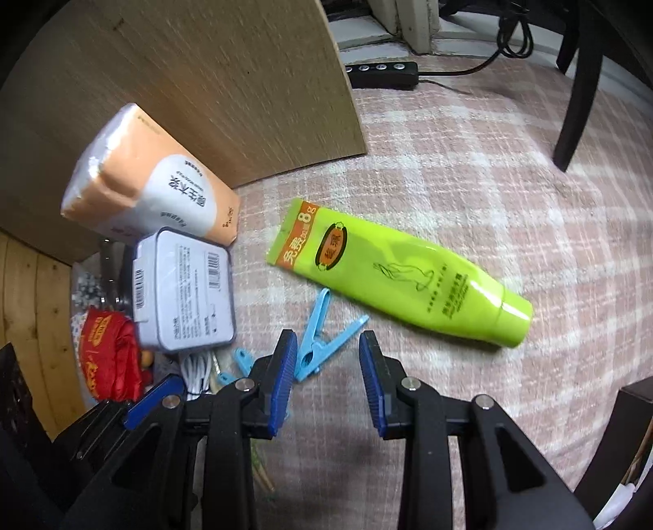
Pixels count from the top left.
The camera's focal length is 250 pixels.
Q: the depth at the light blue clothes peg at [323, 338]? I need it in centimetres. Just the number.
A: 14.0
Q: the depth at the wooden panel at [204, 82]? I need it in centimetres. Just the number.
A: 8.5
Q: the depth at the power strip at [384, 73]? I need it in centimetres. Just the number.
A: 13.9
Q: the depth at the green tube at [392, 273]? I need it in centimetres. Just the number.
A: 12.4
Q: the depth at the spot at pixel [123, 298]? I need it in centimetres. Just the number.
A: 18.2
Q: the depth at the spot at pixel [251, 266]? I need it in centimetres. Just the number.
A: 16.0
